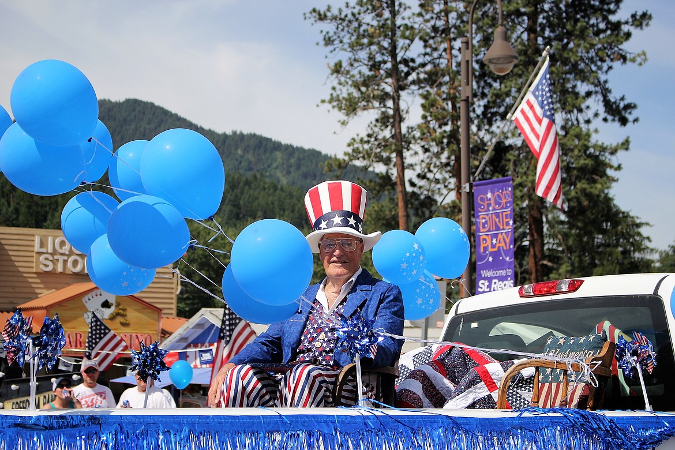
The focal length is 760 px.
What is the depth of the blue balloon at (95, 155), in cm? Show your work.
Edge pixels: (98, 120), (99, 179)
True size ≈ 32.6 cm
Size in pixels = √((99 - 98)² + (179 - 120)²) = 59 px
Depth = focal length · true size / size in pixels = 760 · 32.6 / 59 = 419.9 cm
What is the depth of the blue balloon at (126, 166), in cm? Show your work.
Edge pixels: (128, 142), (125, 199)
True size ≈ 33.3 cm
Size in pixels = √((128 - 125)² + (199 - 142)²) = 57 px
Depth = focal length · true size / size in pixels = 760 · 33.3 / 57 = 444.0 cm
